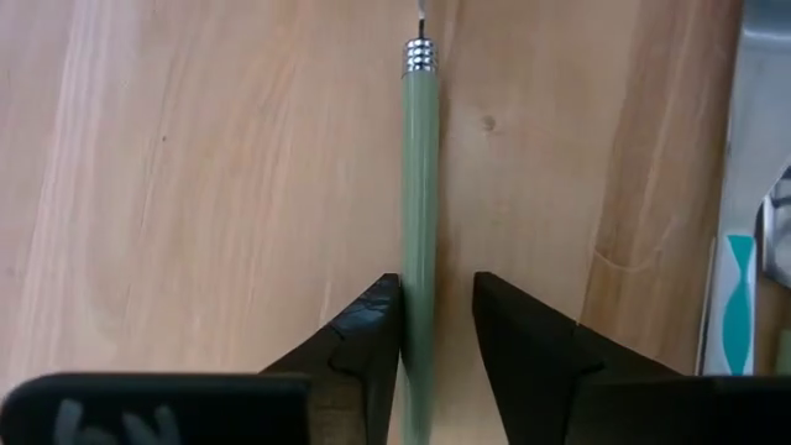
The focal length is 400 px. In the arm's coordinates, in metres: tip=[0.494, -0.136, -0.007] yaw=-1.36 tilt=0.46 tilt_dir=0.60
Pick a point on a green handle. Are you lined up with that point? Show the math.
Green handle: at (422, 92)
Where the gripper would land: (435, 295)
Gap right in the picture: about -0.001 m
Gap up in the picture: about 0.052 m
Picture right, in the arm's axes = (cos(yaw), sin(yaw)) = (cos(-1.36), sin(-1.36)) = (0.209, -0.978)
Picture up, in the arm's axes = (-sin(yaw), cos(yaw)) = (0.978, 0.209)
Move = gap right * picture right + gap up * picture up = -0.001 * (0.209, -0.978) + 0.052 * (0.978, 0.209) = (0.051, 0.012) m
Target = tip + move = (0.494, -0.136) + (0.051, 0.012) = (0.545, -0.124) m
Length of the move = sqrt(0.051^2 + 0.012^2) = 0.052 m
Lined up (within 0.02 m)? 0.052 >= 0.02, so no
